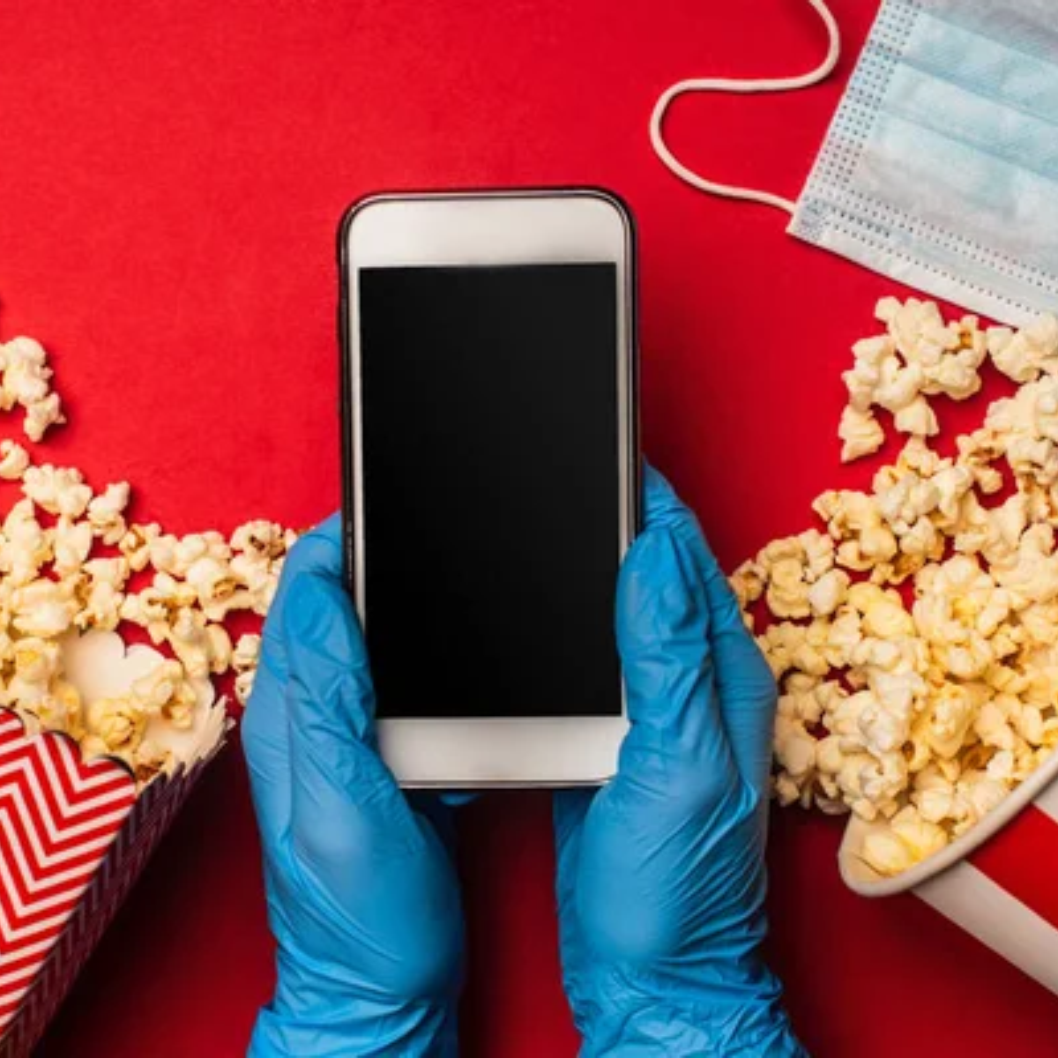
To pick up the white phone frame near x=490, y=247, how wide is it across? 6.9 centimetres.
What width must the gripper clear to close on the smartphone near x=493, y=480? 7.1 centimetres.
Along its longest axis, how long is the smartphone near x=493, y=480? 14.4 centimetres.
how big is the white phone frame near x=490, y=247 lengthwise 14.2 centimetres.
Where along the depth axis is the smartphone near x=493, y=480, counting from the camera? 56.1 centimetres.
